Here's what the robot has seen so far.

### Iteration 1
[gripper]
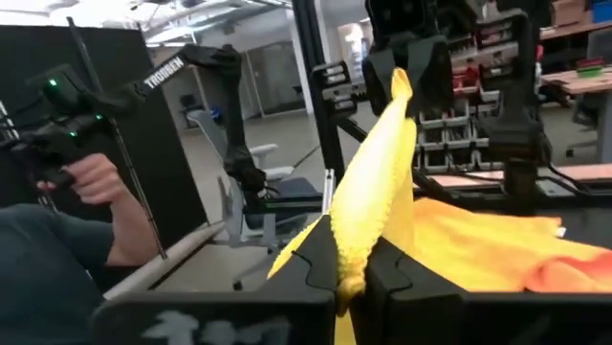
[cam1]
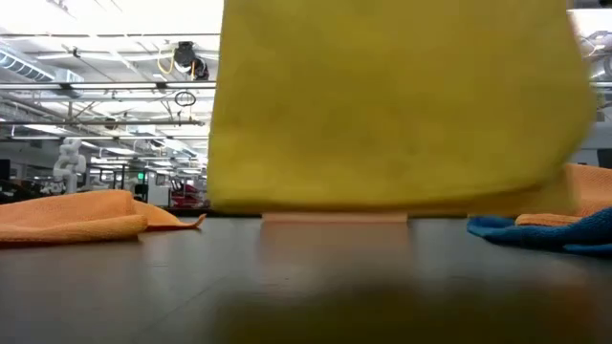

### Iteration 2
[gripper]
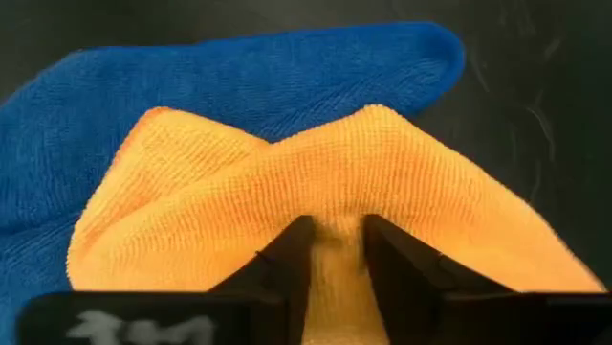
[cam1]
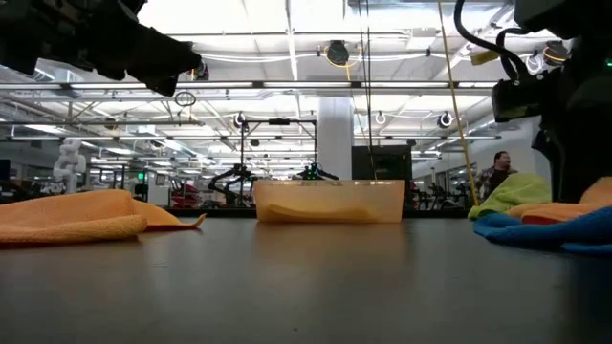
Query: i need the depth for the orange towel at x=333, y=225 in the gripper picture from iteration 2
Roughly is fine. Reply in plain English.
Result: Maybe 11 cm.
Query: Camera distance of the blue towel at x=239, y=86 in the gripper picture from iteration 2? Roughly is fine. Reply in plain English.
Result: The blue towel at x=239, y=86 in the gripper picture from iteration 2 sits about 12 cm away.
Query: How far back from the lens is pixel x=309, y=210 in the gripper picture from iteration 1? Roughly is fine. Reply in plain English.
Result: I'd say 75 cm.
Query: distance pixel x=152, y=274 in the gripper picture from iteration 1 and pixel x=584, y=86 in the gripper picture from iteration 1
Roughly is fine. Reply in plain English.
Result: roughly 291 cm
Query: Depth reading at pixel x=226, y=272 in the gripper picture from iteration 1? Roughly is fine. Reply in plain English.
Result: I'd say 207 cm.
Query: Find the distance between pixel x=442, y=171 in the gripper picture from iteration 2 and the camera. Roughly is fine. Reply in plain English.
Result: Close to 10 cm.
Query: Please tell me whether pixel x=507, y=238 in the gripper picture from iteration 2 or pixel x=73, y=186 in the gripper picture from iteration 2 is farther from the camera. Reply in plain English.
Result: Pixel x=73, y=186 in the gripper picture from iteration 2, by depth.
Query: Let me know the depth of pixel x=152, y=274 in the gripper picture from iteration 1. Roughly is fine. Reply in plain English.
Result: Somewhere near 220 cm.
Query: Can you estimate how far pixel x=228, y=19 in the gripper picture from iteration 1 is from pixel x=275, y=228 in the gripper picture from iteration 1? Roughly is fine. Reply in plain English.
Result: Around 420 cm.
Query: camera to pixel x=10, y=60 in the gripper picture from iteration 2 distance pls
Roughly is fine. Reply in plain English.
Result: Somewhere near 13 cm.
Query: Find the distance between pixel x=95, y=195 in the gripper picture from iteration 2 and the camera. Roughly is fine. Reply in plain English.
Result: 12 cm.
